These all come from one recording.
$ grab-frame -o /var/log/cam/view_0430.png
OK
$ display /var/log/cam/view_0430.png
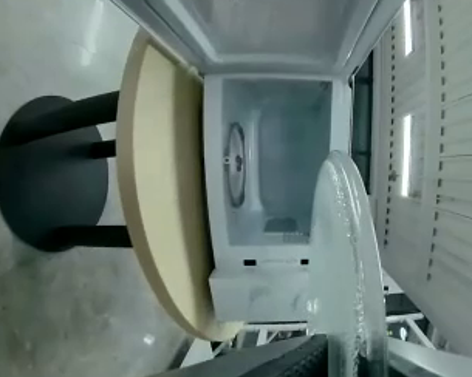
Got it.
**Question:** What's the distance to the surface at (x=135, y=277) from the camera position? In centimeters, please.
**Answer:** 146.4

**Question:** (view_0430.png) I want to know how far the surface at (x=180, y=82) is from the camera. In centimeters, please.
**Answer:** 36.9

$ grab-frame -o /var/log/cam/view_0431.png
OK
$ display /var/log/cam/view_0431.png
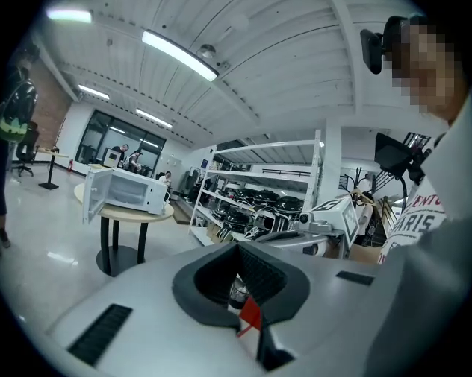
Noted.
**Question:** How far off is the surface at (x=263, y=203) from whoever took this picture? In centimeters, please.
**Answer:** 136.1

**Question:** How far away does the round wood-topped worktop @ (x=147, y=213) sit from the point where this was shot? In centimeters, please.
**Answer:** 78.0

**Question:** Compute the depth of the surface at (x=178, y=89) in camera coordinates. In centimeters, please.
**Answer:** 196.4

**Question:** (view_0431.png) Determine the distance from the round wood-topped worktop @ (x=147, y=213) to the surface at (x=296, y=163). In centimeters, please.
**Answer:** 210.1

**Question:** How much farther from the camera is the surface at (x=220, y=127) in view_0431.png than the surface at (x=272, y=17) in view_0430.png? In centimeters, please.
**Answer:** 308.6

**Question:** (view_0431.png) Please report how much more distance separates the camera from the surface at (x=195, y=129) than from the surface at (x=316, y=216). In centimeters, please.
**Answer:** 357.2

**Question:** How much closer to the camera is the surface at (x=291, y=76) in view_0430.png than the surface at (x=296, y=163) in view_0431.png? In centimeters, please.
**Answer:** 136.8

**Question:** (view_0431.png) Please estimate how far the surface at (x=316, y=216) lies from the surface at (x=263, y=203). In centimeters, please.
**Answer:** 122.3

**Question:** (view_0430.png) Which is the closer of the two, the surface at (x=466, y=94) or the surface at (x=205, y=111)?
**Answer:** surface at (x=205, y=111)

